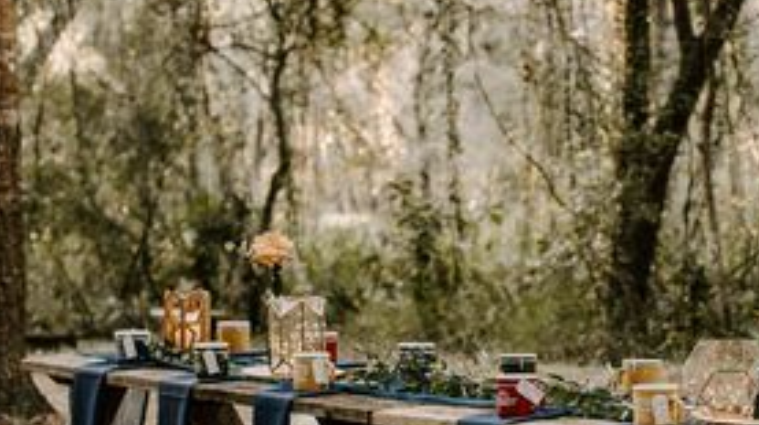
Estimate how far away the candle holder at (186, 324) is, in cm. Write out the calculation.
Edge pixels: (186, 287), (186, 352)
Real size ~ 20.9 cm
Size in the image = 352 - 287 = 65 px
Focal length ~ 1750 px
Depth = focal length * real size / size in the image = 1750 * 20.9 / 65 = 562.7 cm
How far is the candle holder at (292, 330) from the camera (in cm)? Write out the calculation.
Edge pixels: (288, 295), (288, 375)
Real size ~ 23.4 cm
Size in the image = 375 - 295 = 80 px
Depth = focal length * real size / size in the image = 1750 * 23.4 / 80 = 511.9 cm
